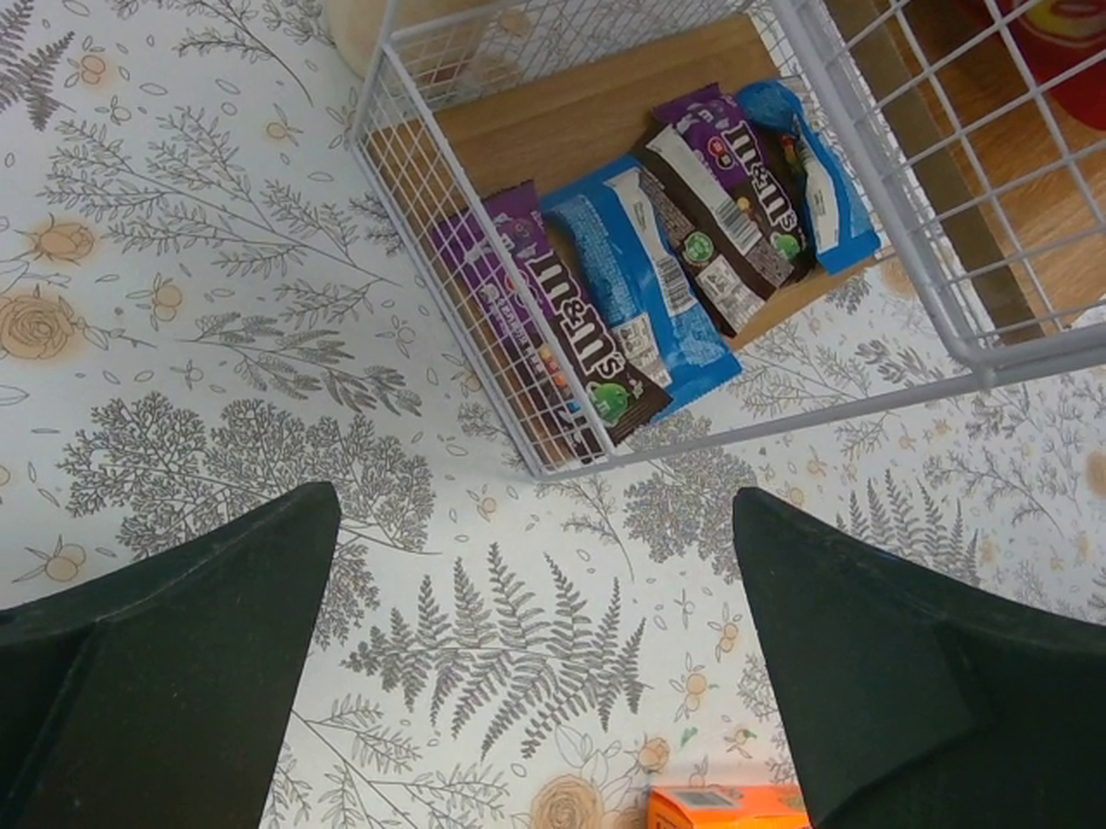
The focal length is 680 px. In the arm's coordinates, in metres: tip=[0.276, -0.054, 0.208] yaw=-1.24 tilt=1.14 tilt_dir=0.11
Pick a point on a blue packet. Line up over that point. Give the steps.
Blue packet: pixel (650, 310)
Where the gripper would land: (362, 533)
Gap right in the image ≈ 0.136 m
Gap up in the image ≈ 0.119 m
Image right, in the arm's axes = (cos(yaw), sin(yaw)) = (cos(-1.24), sin(-1.24)) = (0.325, -0.946)
Image up, in the arm's axes = (-sin(yaw), cos(yaw)) = (0.946, 0.325)
Move = gap right * image right + gap up * image up = 0.136 * (0.325, -0.946) + 0.119 * (0.946, 0.325) = (0.157, -0.090) m
Goal = tip + move = (0.276, -0.054) + (0.157, -0.090) = (0.433, -0.144) m
Distance to move = sqrt(0.157^2 + (-0.090)^2) = 0.181 m
Lined up before the move (within 0.02 m)? 0.181 >= 0.02, so no
